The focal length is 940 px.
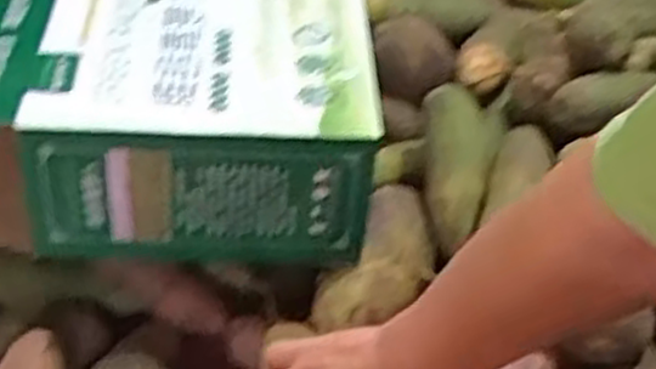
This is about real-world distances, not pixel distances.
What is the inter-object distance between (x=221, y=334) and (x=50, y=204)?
210 mm

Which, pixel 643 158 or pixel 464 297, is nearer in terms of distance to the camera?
pixel 643 158

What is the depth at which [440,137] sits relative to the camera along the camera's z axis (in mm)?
850

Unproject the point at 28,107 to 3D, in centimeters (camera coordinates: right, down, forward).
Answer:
(-22.3, -5.8, 68.2)

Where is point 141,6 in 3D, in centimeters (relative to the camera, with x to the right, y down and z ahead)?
(-16.7, -15.9, 83.1)

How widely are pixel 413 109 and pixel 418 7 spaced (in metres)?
0.161

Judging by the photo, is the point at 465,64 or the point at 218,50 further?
the point at 465,64

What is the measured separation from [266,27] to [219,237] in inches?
7.57

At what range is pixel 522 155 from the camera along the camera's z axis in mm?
814

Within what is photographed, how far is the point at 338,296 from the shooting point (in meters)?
0.784

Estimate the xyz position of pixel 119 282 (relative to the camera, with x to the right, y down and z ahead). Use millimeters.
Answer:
(-191, 90, 845)

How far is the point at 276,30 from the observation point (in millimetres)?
807

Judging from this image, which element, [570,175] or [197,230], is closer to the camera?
[570,175]

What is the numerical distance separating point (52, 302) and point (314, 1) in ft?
1.193

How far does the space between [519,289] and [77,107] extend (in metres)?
0.369

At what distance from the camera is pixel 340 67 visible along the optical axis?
0.778 meters

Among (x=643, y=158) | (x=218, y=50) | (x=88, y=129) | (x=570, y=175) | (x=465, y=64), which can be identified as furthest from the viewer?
(x=465, y=64)

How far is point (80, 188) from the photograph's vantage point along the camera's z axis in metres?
0.714

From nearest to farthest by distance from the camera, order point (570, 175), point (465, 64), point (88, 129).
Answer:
point (570, 175) → point (88, 129) → point (465, 64)

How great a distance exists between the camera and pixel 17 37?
2.560ft

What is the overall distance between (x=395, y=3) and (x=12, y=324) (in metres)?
0.523

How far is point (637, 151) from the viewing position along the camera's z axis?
0.355m

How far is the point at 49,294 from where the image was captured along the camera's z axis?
0.837 metres
